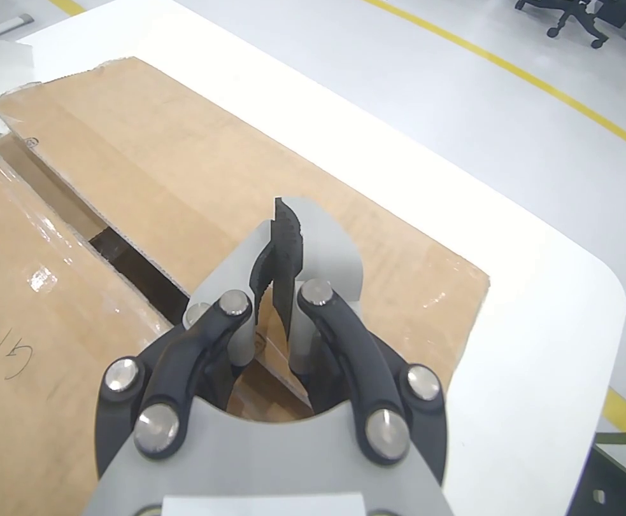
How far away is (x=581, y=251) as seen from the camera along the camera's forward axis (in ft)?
1.35

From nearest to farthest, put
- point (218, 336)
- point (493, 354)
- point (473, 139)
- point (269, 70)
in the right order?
point (218, 336), point (493, 354), point (269, 70), point (473, 139)

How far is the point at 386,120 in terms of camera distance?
4.430 feet

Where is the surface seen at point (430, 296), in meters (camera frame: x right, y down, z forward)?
(0.057, 0.019, 0.158)

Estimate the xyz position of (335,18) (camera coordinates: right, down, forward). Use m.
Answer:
(0.137, -1.401, 1.633)

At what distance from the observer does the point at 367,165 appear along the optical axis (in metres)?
0.41

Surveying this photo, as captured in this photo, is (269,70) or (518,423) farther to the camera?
(269,70)

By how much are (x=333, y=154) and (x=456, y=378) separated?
29.8 centimetres

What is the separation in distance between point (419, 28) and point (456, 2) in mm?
567

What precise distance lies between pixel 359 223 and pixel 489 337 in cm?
25.9

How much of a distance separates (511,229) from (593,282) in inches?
4.53

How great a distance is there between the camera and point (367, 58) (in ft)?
4.98

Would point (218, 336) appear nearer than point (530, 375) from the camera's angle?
Yes

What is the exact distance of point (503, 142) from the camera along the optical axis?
56.12 inches

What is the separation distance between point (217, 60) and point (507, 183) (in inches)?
51.43

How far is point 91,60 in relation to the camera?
1.406ft

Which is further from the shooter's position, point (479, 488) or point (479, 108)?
point (479, 108)

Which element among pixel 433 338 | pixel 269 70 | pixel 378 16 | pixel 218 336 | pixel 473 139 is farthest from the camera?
pixel 378 16

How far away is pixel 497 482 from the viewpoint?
29.1 centimetres

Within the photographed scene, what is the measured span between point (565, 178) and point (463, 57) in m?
0.87

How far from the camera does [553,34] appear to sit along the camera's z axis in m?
1.95

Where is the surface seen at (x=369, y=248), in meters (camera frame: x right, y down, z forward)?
(0.028, -0.004, 0.164)

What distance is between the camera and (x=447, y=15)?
72.65 inches
